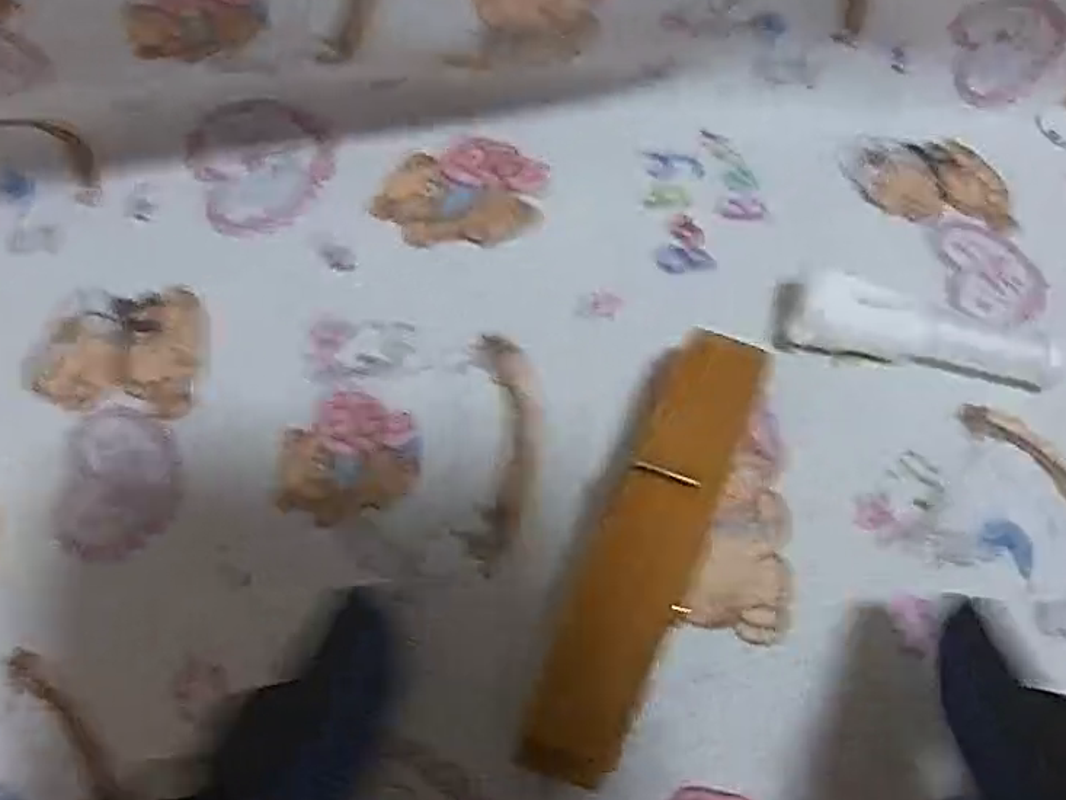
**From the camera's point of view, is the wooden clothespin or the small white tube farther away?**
The small white tube.

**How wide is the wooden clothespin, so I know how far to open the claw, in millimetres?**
15 mm.

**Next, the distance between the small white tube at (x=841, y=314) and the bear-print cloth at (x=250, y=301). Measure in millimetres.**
107 mm.

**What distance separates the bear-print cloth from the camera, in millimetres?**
151 mm.

